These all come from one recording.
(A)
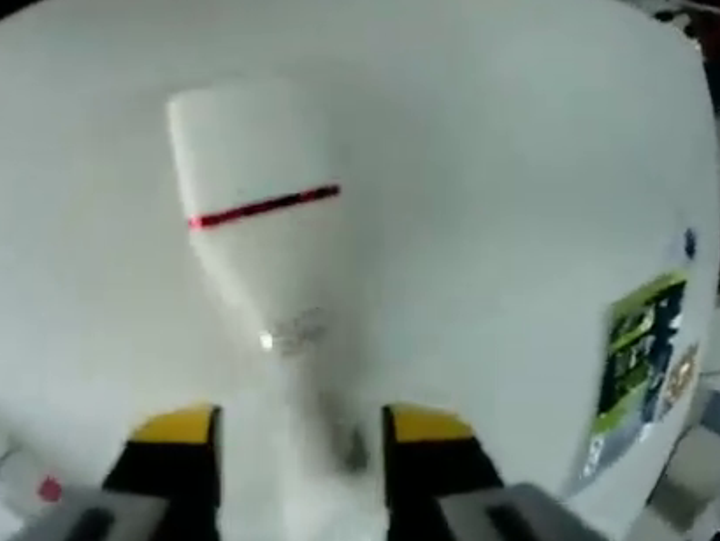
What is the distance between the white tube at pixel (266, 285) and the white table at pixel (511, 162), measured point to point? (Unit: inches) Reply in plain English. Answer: Estimated: 4.3in.
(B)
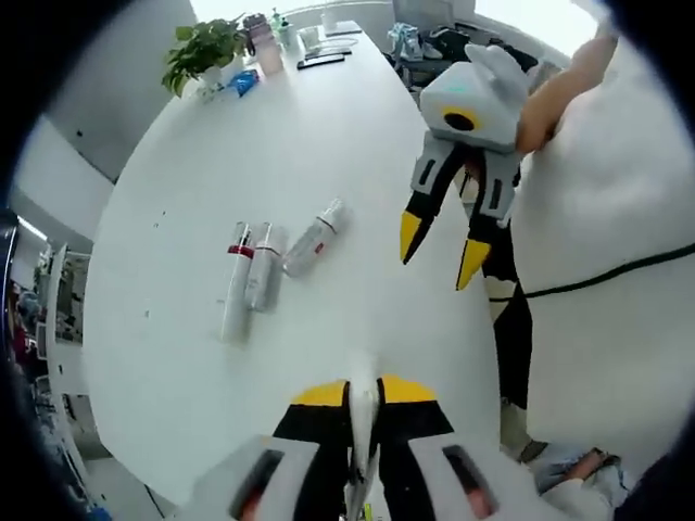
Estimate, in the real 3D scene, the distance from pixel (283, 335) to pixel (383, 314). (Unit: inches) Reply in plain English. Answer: My estimate is 5.1in.
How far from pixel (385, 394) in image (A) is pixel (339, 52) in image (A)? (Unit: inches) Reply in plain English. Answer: Somewhere around 5.2in.
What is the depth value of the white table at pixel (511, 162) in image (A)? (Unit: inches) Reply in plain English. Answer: Maybe 5.5in.
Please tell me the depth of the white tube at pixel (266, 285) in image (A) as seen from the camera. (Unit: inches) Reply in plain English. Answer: Estimated at 4.7in.
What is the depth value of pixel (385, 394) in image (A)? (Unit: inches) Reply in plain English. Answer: I'd say 5.7in.
